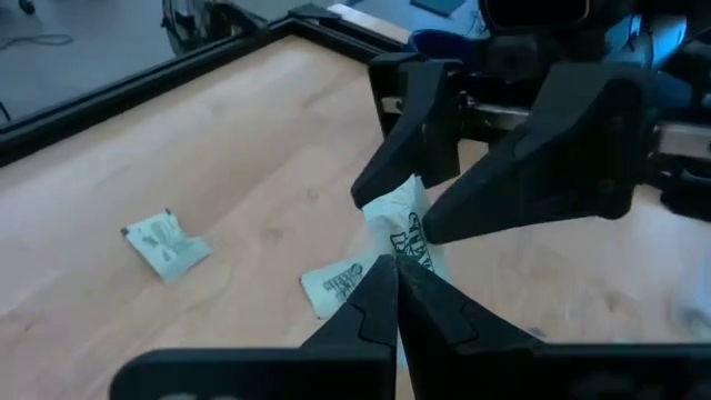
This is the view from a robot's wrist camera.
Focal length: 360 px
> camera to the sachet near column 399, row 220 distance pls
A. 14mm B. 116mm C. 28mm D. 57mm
B
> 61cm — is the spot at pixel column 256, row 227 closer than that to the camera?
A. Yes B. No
A
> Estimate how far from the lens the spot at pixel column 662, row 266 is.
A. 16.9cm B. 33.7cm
B
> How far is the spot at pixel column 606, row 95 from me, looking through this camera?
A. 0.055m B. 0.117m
B
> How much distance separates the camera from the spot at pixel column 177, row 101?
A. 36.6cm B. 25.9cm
A
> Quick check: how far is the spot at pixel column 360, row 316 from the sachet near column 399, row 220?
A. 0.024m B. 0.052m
B
